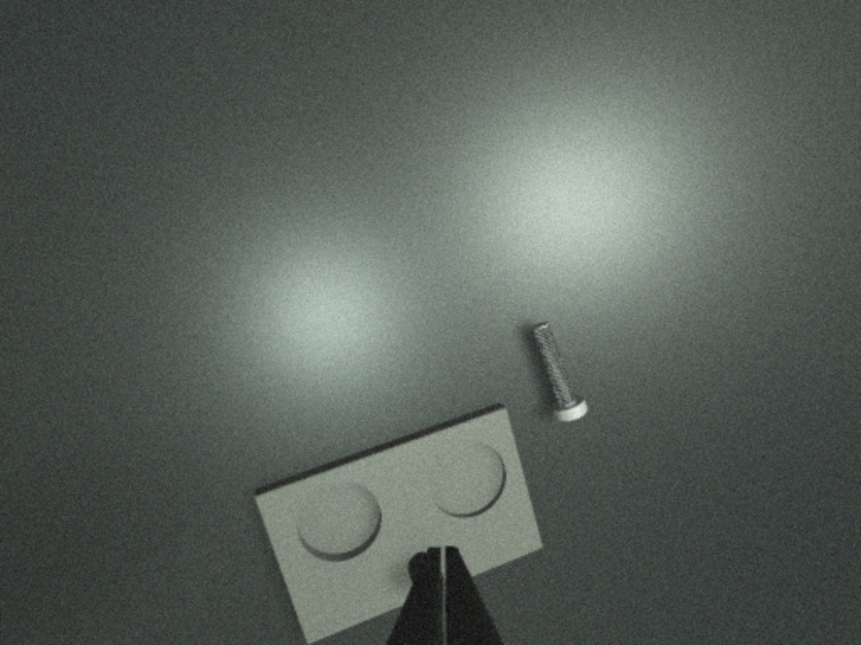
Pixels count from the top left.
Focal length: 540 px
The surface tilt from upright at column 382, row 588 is 90 deg.
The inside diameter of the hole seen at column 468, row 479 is 3 cm.
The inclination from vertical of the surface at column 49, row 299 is 90 deg.
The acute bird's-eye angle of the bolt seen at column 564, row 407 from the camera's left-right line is 68 deg.
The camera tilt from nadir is 14 deg.
